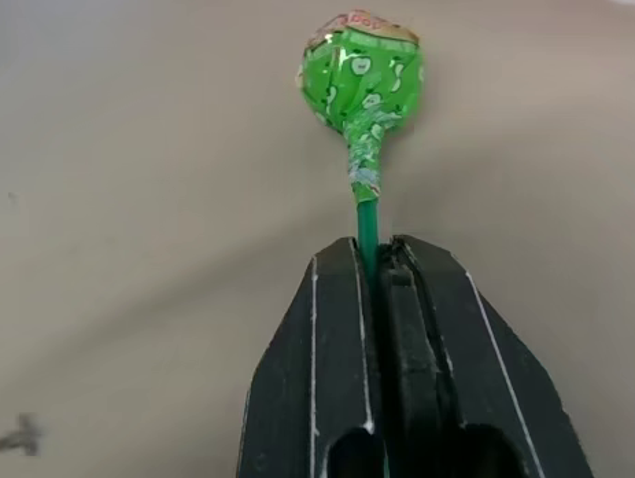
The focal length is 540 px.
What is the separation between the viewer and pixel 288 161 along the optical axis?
0.366ft

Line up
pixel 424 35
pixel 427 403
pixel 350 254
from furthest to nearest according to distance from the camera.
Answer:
1. pixel 424 35
2. pixel 350 254
3. pixel 427 403

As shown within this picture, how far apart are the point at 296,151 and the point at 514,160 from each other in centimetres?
4.4

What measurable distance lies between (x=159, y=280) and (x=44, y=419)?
0.029 metres

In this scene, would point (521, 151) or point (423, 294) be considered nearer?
point (423, 294)

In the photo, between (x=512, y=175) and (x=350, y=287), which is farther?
(x=512, y=175)

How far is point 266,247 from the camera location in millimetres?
100

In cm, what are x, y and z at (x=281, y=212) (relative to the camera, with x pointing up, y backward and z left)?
(0.5, -10.5, 0.7)

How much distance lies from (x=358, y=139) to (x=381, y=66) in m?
0.016

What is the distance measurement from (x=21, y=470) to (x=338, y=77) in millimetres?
87

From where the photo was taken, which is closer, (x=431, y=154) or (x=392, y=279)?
(x=392, y=279)

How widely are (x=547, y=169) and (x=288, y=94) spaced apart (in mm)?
57

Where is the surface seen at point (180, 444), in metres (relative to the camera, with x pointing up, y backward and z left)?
(-0.031, -0.082, 0.021)

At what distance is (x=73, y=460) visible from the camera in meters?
0.084

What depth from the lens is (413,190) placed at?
10.5 centimetres

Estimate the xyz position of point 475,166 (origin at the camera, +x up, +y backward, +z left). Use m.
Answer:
(0.014, -0.106, -0.031)

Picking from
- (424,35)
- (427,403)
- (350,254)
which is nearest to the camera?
(427,403)

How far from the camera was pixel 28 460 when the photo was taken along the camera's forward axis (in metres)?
0.085

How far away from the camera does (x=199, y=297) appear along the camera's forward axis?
96 mm

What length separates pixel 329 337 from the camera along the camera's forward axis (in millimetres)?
67

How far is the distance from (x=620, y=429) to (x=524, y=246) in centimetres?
3.2

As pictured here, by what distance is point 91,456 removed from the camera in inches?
3.31

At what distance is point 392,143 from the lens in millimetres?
112
